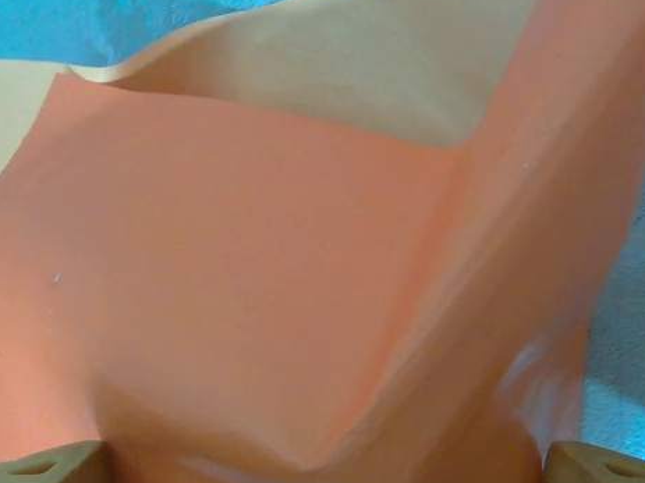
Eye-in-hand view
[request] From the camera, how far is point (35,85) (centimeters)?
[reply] I'd say 23.1 cm.
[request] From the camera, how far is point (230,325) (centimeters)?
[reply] I'd say 8.6 cm.
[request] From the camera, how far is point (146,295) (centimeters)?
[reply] I'd say 9.6 cm.
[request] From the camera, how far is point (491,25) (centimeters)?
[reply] I'd say 10.4 cm.
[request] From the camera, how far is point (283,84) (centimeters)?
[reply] I'd say 14.2 cm.
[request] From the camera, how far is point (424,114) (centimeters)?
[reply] I'd say 11.7 cm.
